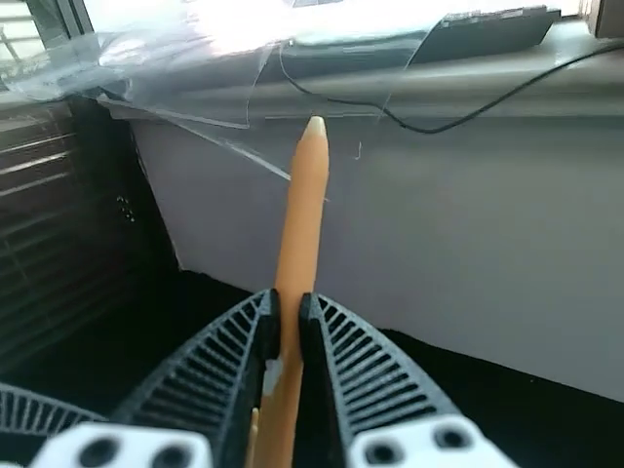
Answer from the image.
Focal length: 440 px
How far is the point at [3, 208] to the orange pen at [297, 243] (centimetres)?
Roughly 49.1 centimetres.
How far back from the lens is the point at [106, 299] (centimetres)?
About 60.5 centimetres from the camera.
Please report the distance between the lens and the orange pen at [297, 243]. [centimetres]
The camera is 14.4 centimetres from the orange pen at [297, 243].
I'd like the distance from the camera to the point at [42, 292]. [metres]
Its depth is about 0.543 metres.
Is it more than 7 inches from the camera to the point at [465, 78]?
yes
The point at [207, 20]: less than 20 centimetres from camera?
no
